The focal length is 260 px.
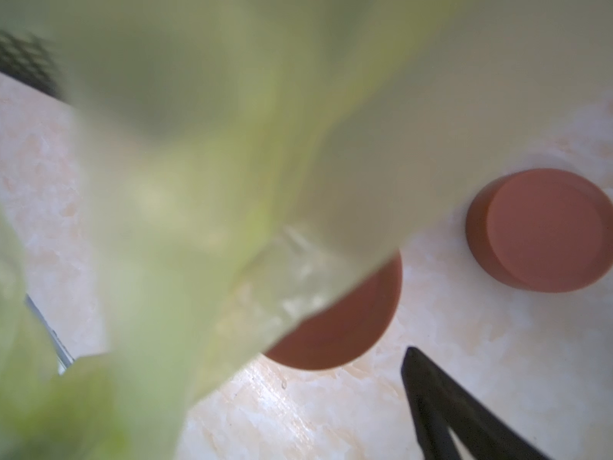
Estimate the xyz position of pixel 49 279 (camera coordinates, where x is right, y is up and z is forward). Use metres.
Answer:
(-0.279, -0.051, 0.247)

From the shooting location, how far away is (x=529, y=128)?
0.227 metres

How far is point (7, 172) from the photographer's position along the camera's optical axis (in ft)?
0.848

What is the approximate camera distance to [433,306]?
220mm

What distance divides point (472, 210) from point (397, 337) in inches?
4.33

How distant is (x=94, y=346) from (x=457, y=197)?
0.362 metres

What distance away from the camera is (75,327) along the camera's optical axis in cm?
24.1

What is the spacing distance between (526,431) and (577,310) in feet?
0.292

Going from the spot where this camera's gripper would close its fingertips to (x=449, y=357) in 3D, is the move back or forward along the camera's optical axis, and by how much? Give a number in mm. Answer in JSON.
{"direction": "forward", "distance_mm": 121}

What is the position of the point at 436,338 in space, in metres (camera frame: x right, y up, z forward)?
(0.099, -0.079, 0.219)

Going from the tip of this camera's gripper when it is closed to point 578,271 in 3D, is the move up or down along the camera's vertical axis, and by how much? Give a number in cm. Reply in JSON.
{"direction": "up", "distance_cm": 2.2}

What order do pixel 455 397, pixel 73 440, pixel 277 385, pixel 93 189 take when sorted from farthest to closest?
pixel 93 189
pixel 277 385
pixel 455 397
pixel 73 440

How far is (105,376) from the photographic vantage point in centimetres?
22.4

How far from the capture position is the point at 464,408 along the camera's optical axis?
0.074 meters

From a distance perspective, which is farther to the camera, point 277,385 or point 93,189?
point 93,189

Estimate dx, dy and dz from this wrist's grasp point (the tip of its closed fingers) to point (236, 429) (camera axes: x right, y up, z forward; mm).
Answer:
(-50, -116, 129)

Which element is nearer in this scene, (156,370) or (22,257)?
(156,370)

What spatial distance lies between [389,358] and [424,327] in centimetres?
3.6

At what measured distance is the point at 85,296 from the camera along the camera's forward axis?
24.3 centimetres

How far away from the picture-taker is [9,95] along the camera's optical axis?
0.265 meters

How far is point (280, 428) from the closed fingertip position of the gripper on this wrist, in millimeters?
168

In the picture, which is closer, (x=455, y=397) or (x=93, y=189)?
(x=455, y=397)

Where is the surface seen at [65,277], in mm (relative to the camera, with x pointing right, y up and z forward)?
(-258, -48, 246)

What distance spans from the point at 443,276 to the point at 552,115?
0.146 m

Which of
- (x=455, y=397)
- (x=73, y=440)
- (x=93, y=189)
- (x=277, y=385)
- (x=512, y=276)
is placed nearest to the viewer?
(x=73, y=440)

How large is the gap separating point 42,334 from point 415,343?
36.7cm

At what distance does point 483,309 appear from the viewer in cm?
21.8
